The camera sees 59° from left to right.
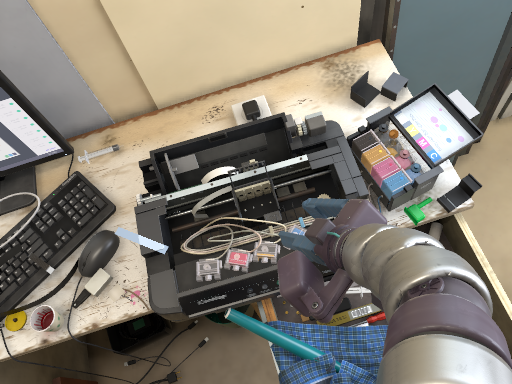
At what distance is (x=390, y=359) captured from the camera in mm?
315

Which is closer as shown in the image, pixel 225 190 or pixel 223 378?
pixel 225 190

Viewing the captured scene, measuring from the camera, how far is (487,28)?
118.2cm

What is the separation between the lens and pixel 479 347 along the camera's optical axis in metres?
0.298

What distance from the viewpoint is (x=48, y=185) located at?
3.523 feet

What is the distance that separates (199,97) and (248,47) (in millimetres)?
181

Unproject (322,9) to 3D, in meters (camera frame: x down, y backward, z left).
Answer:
(-0.404, -1.003, -0.147)

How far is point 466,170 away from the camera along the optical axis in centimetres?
175.9

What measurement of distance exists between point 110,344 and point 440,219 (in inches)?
45.64

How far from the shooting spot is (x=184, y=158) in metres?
0.917

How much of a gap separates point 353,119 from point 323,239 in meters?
0.517

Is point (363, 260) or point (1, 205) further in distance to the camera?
point (1, 205)

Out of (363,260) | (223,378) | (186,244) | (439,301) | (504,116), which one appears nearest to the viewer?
(439,301)

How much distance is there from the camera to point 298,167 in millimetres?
928

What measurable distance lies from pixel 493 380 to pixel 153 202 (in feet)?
2.370

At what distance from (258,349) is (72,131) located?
3.116 feet

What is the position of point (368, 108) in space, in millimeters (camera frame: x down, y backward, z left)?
(-194, -1052, -261)

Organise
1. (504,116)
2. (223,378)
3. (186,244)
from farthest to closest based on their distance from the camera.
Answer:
1. (504,116)
2. (223,378)
3. (186,244)

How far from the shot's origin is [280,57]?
1.097 m

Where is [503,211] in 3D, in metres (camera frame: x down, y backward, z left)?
(0.072, -1.670, -0.912)

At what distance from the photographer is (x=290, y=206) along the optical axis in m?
0.944

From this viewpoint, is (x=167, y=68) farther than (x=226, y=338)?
No

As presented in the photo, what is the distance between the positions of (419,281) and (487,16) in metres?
1.027
